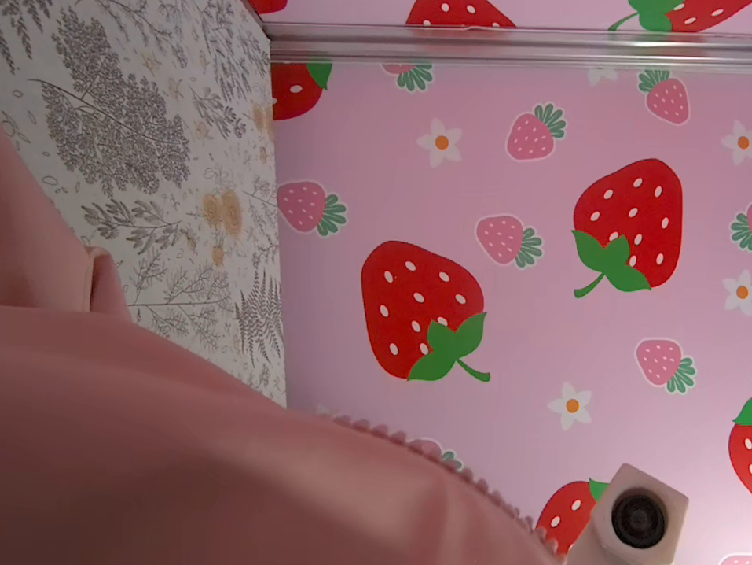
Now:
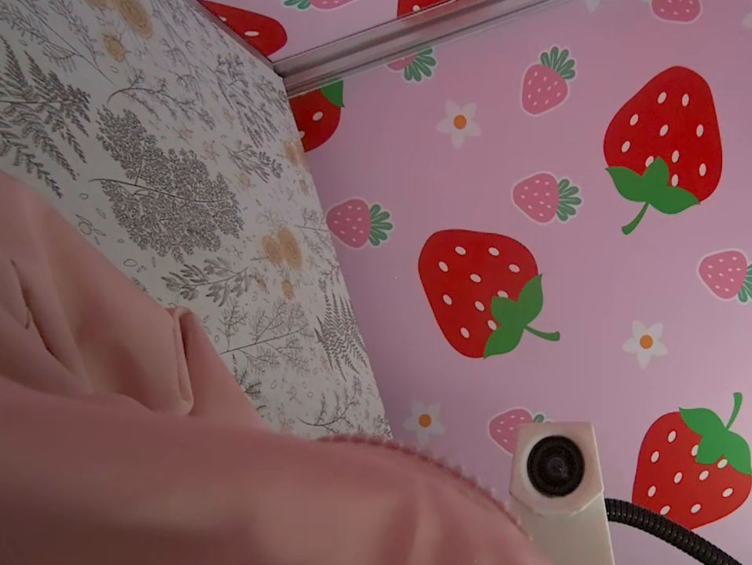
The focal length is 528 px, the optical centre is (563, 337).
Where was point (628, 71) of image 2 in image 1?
[612, 149]
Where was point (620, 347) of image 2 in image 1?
[546, 404]
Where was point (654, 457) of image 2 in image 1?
[554, 522]
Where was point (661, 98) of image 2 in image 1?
[636, 183]
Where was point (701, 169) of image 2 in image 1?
[658, 258]
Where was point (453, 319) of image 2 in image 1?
[384, 332]
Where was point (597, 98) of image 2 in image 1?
[578, 164]
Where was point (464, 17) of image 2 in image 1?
[470, 47]
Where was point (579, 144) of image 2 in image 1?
[552, 200]
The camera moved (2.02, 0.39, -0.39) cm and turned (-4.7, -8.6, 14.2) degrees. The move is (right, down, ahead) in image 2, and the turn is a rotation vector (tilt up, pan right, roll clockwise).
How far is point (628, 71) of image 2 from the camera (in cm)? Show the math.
In image 1: (612, 149)
Lens distortion: small, but non-square pixels can throw off triangulation
Estimated depth ≈ 72.0 cm
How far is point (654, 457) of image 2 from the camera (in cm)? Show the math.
In image 1: (554, 522)
Lens distortion: small, but non-square pixels can throw off triangulation
Estimated depth ≈ 74.6 cm
